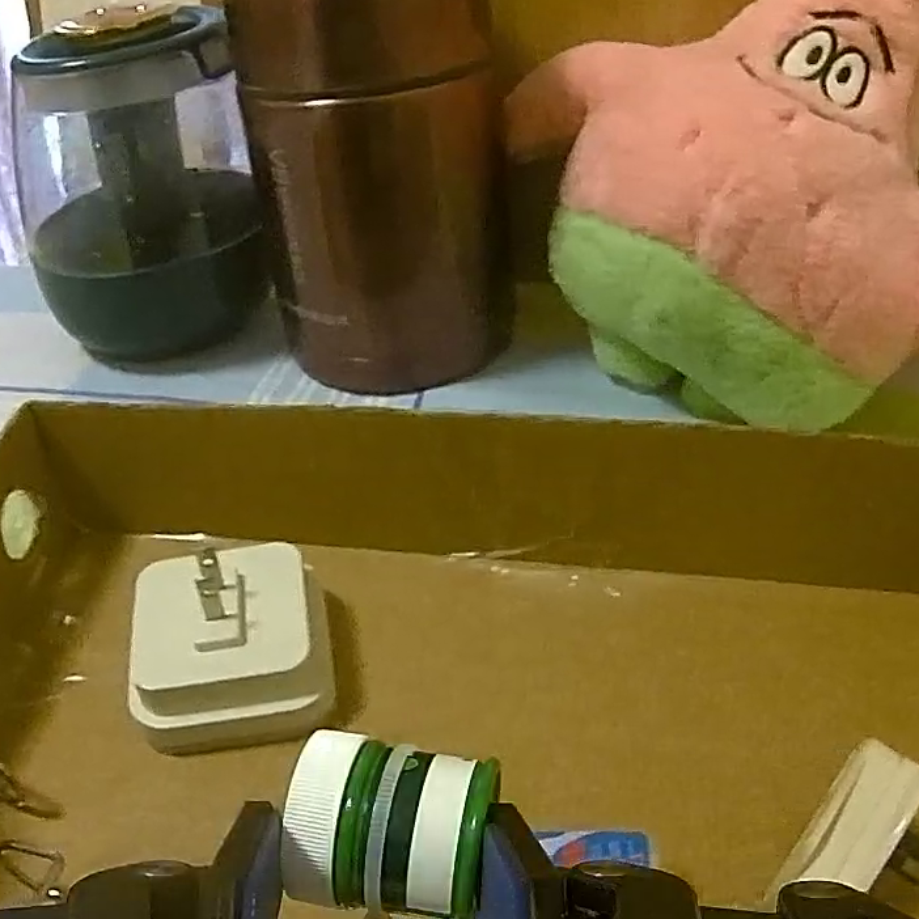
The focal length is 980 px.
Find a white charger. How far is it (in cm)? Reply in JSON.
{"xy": [232, 627], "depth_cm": 28.9}
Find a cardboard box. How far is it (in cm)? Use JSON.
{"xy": [668, 622], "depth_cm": 31.3}
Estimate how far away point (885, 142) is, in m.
0.307
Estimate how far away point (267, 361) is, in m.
0.459
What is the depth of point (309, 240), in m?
0.391
